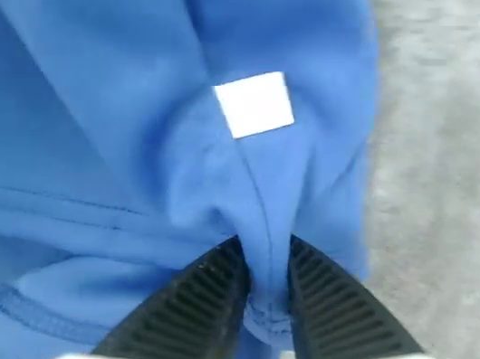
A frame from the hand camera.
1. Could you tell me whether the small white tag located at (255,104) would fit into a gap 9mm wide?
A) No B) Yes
A
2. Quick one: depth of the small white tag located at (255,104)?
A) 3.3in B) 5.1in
B
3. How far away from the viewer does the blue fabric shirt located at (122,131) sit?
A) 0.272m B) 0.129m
B
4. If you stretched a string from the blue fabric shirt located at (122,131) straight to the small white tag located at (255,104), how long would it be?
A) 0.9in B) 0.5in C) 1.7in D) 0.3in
C
